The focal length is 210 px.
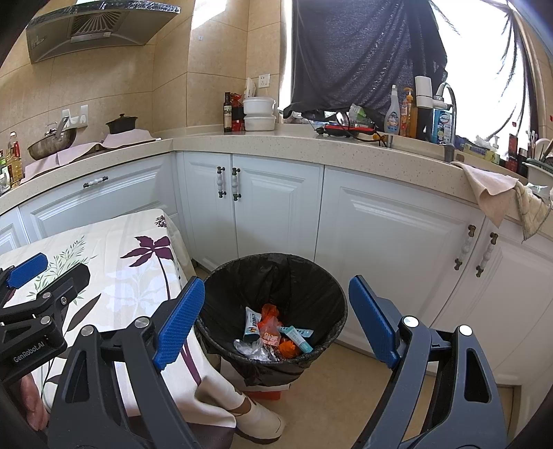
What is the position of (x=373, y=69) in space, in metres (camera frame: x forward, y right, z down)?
(0.803, 0.495, -0.788)

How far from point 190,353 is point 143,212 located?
469mm

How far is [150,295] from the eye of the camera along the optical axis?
0.833ft

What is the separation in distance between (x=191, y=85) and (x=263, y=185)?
0.767 meters

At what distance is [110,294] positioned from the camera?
23.9 cm

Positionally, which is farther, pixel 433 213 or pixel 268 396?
pixel 268 396

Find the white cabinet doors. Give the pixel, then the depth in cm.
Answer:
[273,207], 67.2 cm

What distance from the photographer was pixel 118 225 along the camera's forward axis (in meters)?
0.445

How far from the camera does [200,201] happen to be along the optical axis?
90.2 centimetres

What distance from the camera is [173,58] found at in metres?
0.862

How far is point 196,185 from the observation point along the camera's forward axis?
2.885 ft

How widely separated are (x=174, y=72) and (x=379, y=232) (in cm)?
129.0

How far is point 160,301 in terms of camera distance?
0.808 feet

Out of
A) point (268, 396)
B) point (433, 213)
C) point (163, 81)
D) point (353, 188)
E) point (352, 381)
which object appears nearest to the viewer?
point (433, 213)

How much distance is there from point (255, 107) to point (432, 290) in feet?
3.676

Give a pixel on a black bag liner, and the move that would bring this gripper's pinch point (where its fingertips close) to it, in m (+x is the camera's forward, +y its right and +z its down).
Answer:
(277,276), offset (0.349, -0.001, 0.087)

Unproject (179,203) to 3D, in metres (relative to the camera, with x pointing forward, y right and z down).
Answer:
(1.012, -0.500, -0.099)

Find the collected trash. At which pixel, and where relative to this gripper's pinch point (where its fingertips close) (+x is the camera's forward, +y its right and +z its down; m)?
[271, 337], offset (0.263, -0.012, 0.197)

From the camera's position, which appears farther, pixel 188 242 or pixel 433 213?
pixel 188 242

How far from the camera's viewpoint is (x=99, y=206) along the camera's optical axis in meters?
0.655
